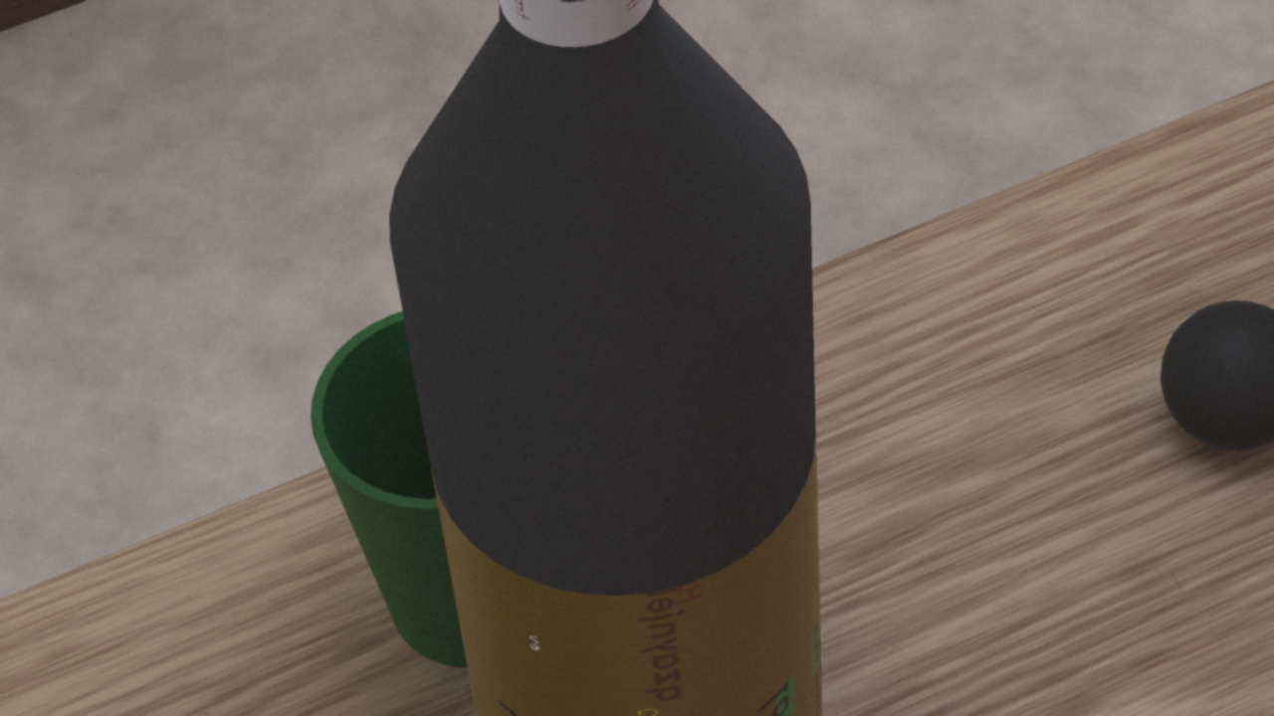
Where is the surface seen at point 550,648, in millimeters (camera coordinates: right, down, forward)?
(-19, 66, 691)

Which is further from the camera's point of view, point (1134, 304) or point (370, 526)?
point (1134, 304)

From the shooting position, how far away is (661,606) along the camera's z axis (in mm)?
672

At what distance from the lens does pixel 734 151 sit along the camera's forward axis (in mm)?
608

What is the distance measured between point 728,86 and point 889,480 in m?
0.281

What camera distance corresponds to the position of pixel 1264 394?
845 mm

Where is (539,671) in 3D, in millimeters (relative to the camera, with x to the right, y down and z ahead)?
(-22, 72, 701)

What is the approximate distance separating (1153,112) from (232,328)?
68.3 cm

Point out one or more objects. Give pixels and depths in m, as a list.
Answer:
- ball (1223, 375): 0.845 m

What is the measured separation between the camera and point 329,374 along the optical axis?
79.9 cm

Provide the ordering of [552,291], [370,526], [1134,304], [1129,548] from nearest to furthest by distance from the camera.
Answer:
[552,291] < [370,526] < [1129,548] < [1134,304]

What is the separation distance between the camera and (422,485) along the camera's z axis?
0.851 metres

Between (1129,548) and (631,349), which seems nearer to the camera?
(631,349)

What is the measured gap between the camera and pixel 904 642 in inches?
33.09

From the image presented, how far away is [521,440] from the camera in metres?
0.631

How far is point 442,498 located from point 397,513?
91 millimetres

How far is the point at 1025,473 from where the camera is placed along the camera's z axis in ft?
2.869

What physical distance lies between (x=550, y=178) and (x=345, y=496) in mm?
215
